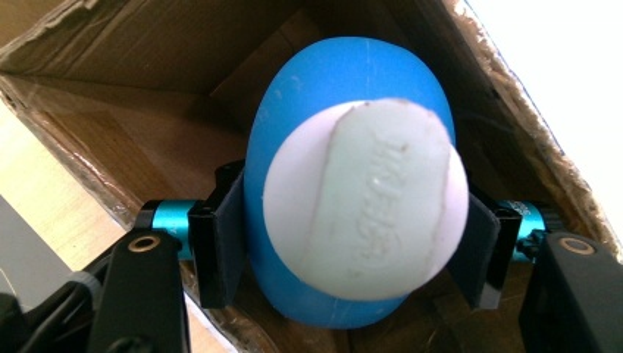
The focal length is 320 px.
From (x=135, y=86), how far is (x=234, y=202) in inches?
4.28

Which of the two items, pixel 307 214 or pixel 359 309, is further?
pixel 359 309

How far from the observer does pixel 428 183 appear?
0.061 m

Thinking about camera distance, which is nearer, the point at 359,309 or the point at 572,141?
the point at 359,309

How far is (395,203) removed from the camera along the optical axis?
0.062 m

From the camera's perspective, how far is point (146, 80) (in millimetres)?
158

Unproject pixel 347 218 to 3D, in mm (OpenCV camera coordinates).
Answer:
(7, 8, 63)

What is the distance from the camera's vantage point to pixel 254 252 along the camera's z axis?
3.53 inches

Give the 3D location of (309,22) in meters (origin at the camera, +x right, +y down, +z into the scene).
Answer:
(-0.002, -0.112, 0.231)

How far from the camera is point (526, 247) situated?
0.076 m

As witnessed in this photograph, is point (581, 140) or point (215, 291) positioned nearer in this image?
point (215, 291)

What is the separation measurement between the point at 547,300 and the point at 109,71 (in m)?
0.159

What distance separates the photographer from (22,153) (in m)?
0.259

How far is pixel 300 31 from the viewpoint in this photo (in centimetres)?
23.3

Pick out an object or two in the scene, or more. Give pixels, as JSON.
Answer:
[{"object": "blue ball", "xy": [341, 71]}]

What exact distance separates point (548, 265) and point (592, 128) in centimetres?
23.0

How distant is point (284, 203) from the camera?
0.065 m

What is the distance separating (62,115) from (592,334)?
14.2cm
